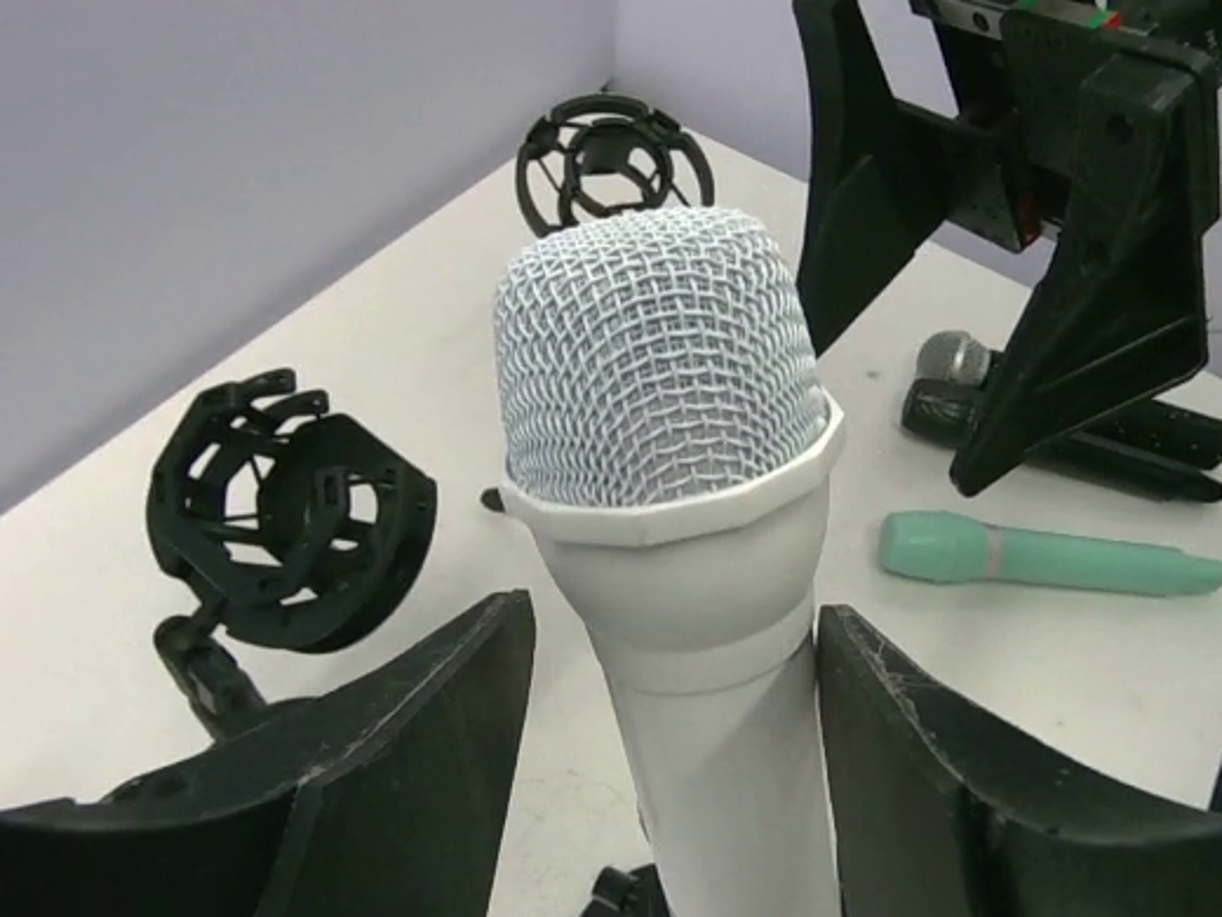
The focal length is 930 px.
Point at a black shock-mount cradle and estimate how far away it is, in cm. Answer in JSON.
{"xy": [337, 527], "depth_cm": 31.5}
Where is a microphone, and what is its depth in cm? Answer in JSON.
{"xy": [670, 422], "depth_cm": 11.5}
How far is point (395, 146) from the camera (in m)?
0.716
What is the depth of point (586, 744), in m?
0.519
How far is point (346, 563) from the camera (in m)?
0.321
